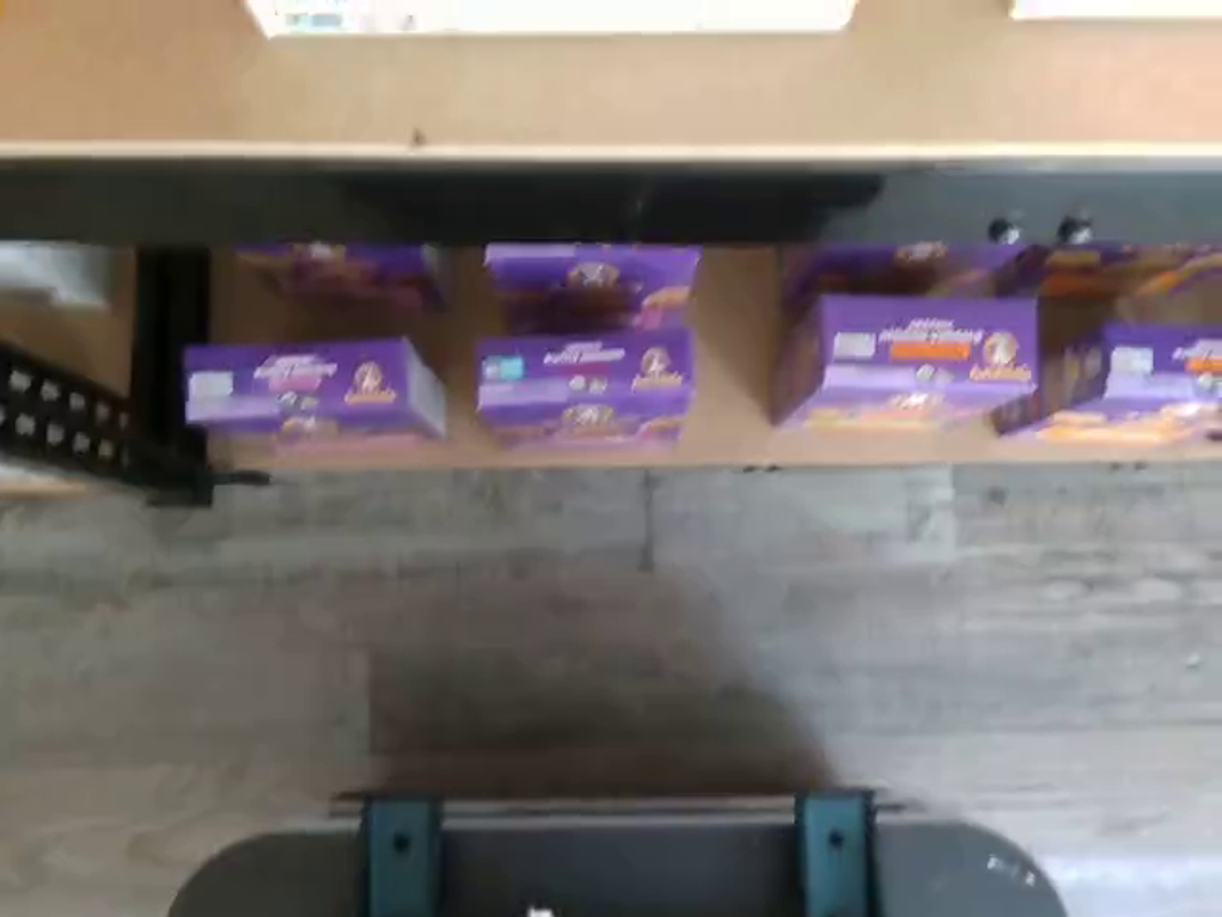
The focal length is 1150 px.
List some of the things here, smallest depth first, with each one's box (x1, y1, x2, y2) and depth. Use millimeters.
purple snack box: [185, 338, 445, 437], 717 mm
purple snack box: [477, 329, 695, 445], 719 mm
purple snack box: [775, 294, 1039, 430], 721 mm
purple snack box: [995, 323, 1222, 445], 730 mm
purple snack box: [485, 245, 701, 334], 792 mm
purple snack box: [781, 243, 1023, 317], 811 mm
purple snack box: [239, 243, 445, 311], 828 mm

